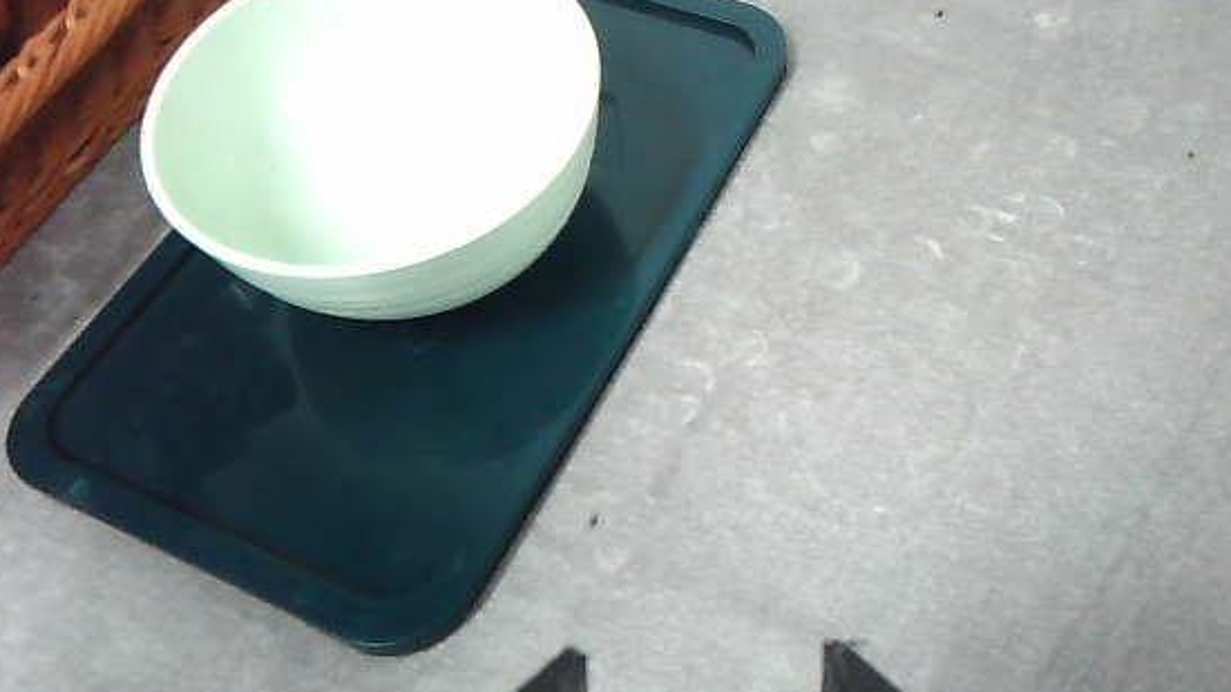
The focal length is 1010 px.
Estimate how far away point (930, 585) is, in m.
0.280
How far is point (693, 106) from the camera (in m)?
0.364
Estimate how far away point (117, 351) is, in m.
0.326
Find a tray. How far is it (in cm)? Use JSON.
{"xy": [351, 472], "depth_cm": 30.1}
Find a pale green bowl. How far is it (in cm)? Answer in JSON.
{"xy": [371, 132], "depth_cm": 34.3}
